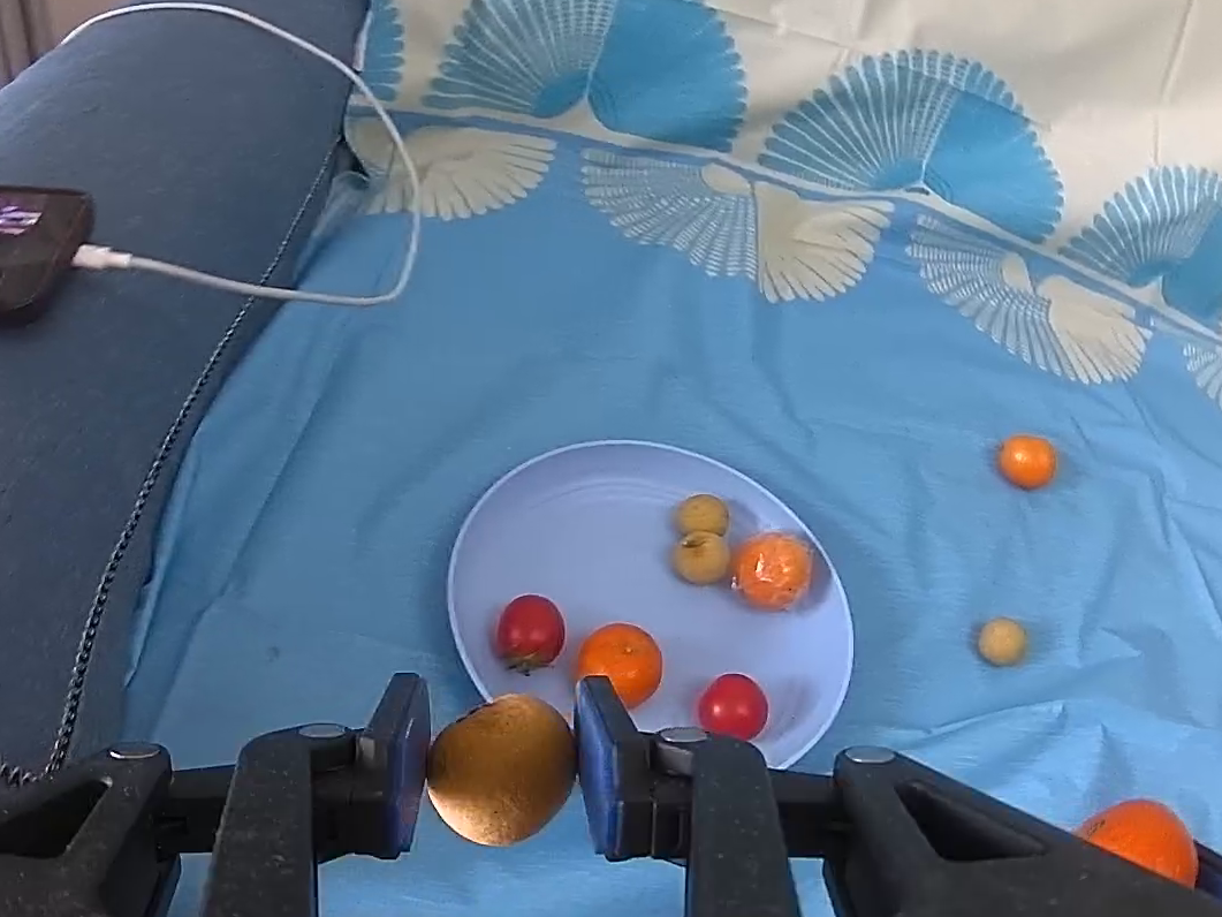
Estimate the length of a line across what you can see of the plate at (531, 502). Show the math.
Physical size ≈ 19.5 cm
Edges: (455, 541), (854, 638)
Size in the image = √((854 - 455)² + (638 - 541)²) = 411 px
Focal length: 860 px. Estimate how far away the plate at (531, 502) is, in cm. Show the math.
Distance = focal length × physical size / size in the image = 860 × 19.5 / 411 = 40.8 cm
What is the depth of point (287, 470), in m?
0.43
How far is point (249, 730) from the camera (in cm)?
33.9
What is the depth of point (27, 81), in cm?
38.6
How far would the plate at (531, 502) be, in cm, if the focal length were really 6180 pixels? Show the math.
Distance = focal length × physical size / size in the image = 6180 × 19.5 / 411 = 293.2 cm
